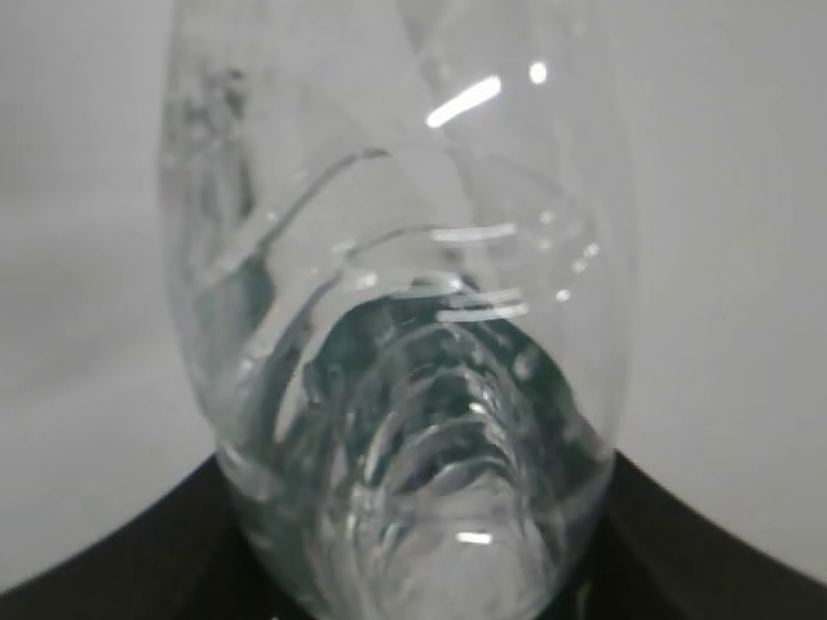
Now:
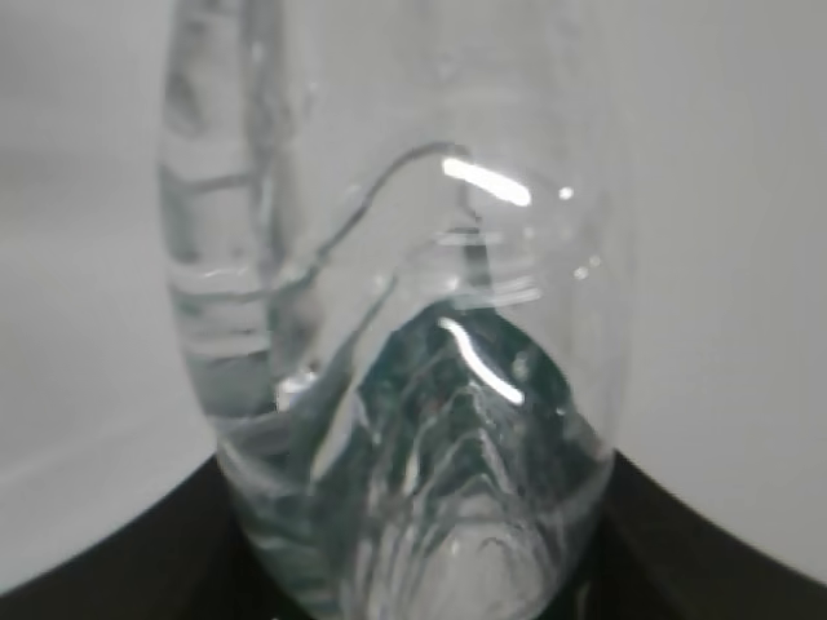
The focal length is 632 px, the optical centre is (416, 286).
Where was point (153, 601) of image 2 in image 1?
on the gripper
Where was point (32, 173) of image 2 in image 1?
[108, 261]
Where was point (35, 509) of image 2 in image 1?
hidden
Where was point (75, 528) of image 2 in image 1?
hidden
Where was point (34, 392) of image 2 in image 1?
[174, 451]
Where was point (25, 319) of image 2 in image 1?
[145, 390]
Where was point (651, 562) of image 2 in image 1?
on the gripper
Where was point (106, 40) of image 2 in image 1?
[131, 120]
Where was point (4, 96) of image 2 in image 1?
[59, 202]
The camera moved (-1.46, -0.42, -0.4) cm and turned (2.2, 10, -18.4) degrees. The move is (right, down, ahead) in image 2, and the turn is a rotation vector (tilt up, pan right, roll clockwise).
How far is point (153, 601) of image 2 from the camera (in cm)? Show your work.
In image 1: it moves with the camera, so can't triangulate
Depth ≈ 6.1 cm
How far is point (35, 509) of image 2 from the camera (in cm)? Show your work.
In image 1: hidden, so can't triangulate
Depth ≈ 22.1 cm
